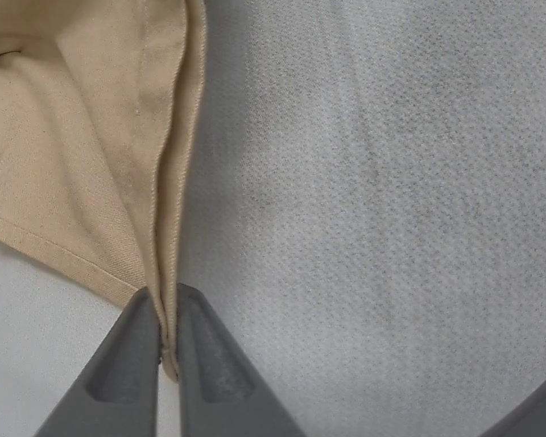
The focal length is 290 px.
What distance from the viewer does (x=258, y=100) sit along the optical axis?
0.094 m

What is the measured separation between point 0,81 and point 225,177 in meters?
0.201

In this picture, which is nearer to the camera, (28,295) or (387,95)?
(387,95)

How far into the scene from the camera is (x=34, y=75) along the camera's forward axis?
12.4 centimetres

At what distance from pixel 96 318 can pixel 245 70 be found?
0.388ft

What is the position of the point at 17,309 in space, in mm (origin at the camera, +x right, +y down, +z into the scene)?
(-145, 68, 137)

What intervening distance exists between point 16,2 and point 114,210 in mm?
147

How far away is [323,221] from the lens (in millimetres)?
86

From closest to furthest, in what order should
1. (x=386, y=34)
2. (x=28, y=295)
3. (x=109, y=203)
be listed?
(x=386, y=34), (x=109, y=203), (x=28, y=295)

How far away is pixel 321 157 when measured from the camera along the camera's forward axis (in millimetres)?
86

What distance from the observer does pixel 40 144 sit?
118 mm

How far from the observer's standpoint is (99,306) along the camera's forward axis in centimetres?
11.2

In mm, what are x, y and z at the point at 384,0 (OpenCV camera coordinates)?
(41, -63, 79)

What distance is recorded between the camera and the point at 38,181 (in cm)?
11.7

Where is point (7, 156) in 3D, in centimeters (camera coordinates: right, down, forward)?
(-15.2, -2.7, 12.2)

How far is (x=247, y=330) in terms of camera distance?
91mm

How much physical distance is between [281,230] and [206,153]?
3.7 centimetres

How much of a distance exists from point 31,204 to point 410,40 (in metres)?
0.174

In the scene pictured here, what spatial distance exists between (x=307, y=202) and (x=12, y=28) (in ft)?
0.692

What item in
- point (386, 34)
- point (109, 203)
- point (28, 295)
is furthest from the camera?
point (28, 295)

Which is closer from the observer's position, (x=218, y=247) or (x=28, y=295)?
(x=218, y=247)

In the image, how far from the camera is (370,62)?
0.082 metres
